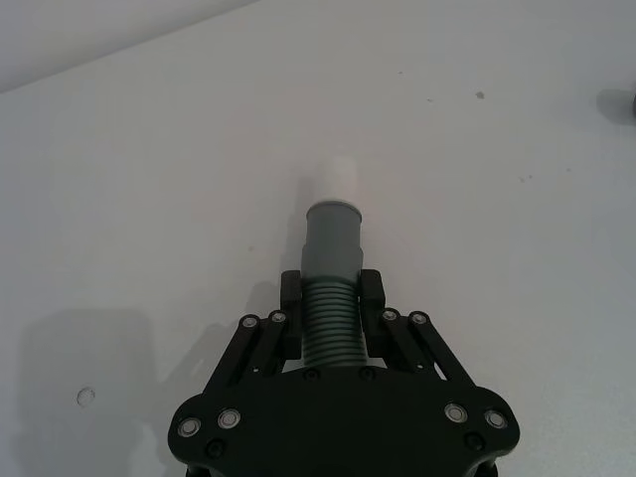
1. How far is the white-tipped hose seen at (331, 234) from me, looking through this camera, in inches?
6.7 inches.
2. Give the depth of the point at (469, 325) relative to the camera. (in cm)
17.6 centimeters.
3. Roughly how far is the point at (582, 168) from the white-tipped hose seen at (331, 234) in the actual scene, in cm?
15.0 centimeters.
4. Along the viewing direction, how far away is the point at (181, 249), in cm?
21.3 centimeters.
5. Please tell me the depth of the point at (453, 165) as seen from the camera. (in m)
0.222 meters.
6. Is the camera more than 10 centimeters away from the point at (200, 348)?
Yes.
